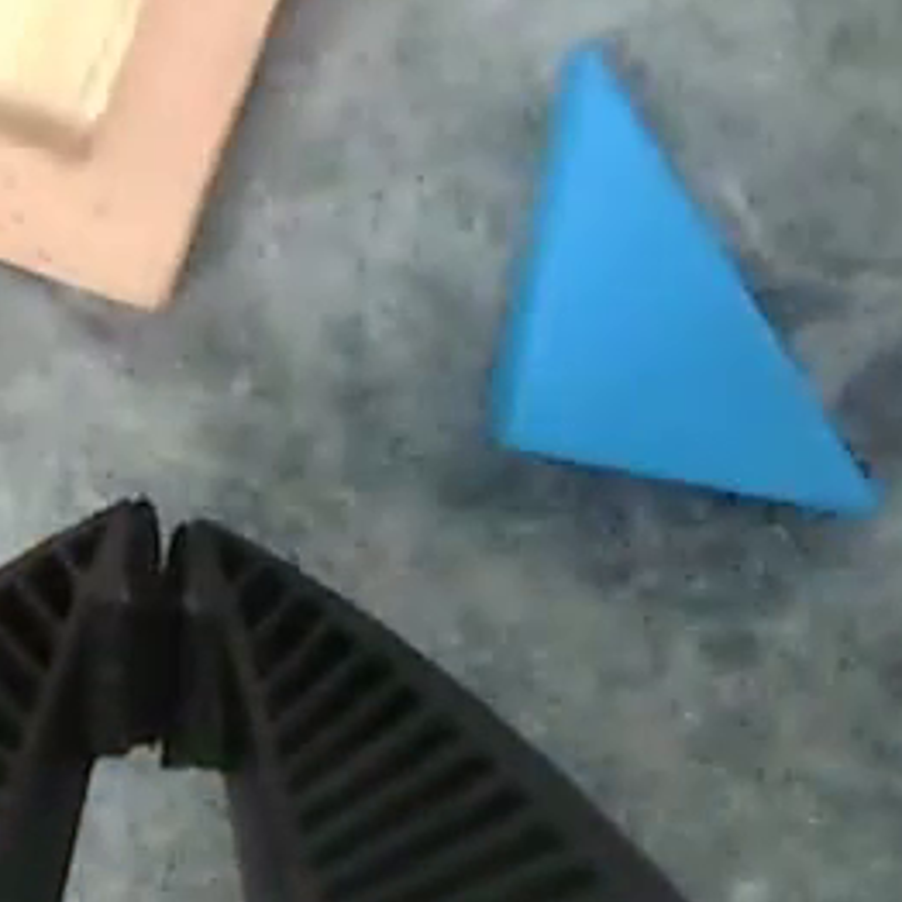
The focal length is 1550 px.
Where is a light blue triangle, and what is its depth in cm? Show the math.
Location: (638, 335)
Edge pixels: (493, 425), (738, 271)
Span in pixels = sqrt((738 - 493)^2 + (425 - 271)^2) = 289 px
Real span ≈ 2.4 cm
Depth = focal length * real span / span in pixels = 1550 * 2.4 / 289 = 12.9 cm
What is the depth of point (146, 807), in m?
0.136
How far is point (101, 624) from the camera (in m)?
0.110
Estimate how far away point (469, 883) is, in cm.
8.7
